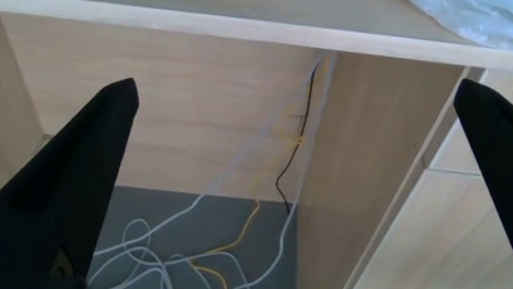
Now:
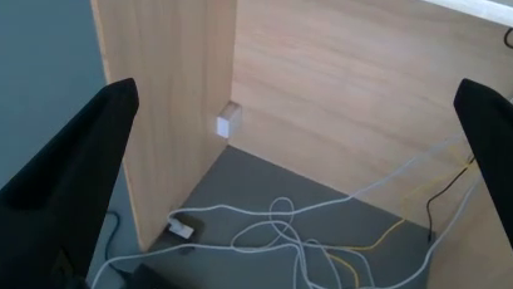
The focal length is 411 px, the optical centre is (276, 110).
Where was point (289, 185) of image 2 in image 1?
[141, 203]
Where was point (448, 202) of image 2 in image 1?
[297, 176]
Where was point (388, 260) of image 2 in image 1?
[254, 250]
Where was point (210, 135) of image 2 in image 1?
hidden
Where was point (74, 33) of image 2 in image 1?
out of view
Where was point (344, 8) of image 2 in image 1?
hidden
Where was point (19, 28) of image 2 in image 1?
out of view
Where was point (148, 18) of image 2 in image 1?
out of view
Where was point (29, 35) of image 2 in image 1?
out of view
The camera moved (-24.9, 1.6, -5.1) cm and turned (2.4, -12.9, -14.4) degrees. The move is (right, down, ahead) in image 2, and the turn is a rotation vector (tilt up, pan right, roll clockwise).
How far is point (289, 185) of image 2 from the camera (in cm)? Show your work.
In image 1: (141, 203)
Lens distortion: small
With the camera's turn undone = (141, 203) rotated by (-2.4, 12.9, 14.4) degrees = (217, 192)
Parallax in x = 217 - 289 = -72 px
Pixels from centre = 217 - 276 = -59 px
Depth = (focal length * move right - pixels from centre * move ahead) / parallax = (411 * (-24.9) - (-59) * (-5.1)) / (-72) = (-10233.9 - 300.9) / (-72) = -10534.8 / (-72) = 146.3 cm
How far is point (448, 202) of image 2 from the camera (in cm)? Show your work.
In image 1: (297, 176)
Lens distortion: small
With the camera's turn undone = (297, 176) rotated by (-2.4, 12.9, 14.4) degrees = (372, 211)
Parallax in x = 372 - 448 = -76 px
Pixels from centre = 372 - 276 = 96 px
Depth = (focal length * move right - pixels from centre * move ahead) / parallax = (411 * (-24.9) - 96 * (-5.1)) / (-76) = (-10233.9 - (-489.6)) / (-76) = -9744.3 / (-76) = 128.2 cm
